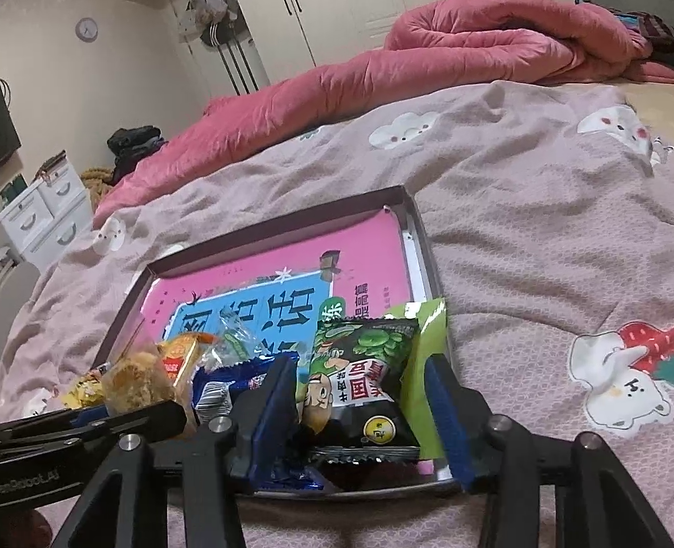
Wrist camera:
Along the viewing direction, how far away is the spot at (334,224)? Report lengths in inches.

11.1 inches.

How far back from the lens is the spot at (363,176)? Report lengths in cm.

It's 31.7 centimetres away.

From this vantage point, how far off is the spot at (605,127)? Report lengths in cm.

I'd say 21.1 centimetres.

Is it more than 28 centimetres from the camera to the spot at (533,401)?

No

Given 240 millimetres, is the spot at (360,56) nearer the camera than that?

No

